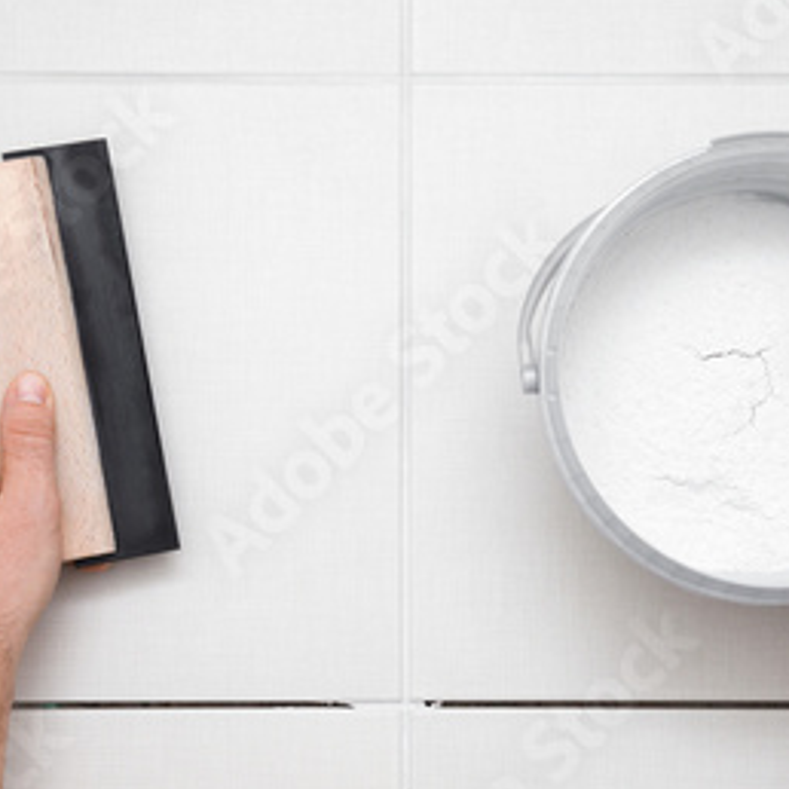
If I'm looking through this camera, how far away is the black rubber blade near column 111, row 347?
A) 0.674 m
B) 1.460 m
A) 0.674 m
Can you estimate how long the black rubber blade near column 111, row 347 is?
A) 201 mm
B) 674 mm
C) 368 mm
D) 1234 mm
A) 201 mm
